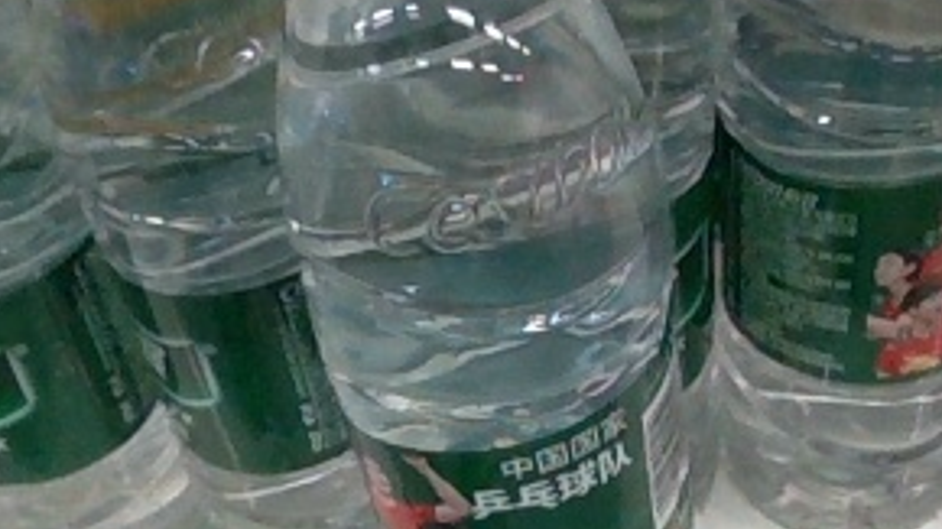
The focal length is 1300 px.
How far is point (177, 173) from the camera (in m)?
0.246
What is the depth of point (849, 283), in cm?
26.6
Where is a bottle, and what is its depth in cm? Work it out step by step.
Location: (479, 206)
Endpoints: (309, 279), (663, 209)
Apparent size = √((663 - 309)² + (279 - 209)²) = 361 px
Real size ≈ 5.6 cm
Depth = focal length · real size / apparent size = 1300 · 5.6 / 361 = 20.2 cm
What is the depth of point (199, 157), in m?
0.244
